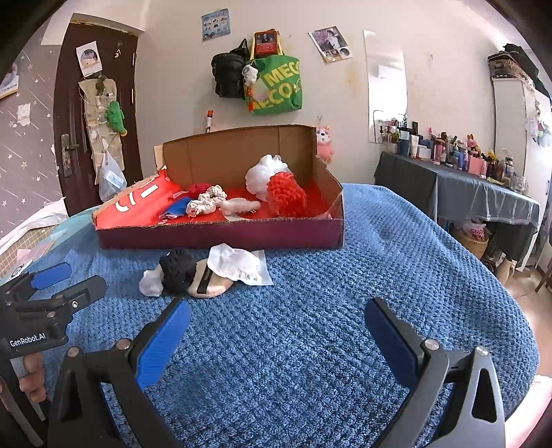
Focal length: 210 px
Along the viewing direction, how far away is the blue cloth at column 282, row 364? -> Approximately 118 mm
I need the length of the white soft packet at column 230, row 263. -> Approximately 59 mm
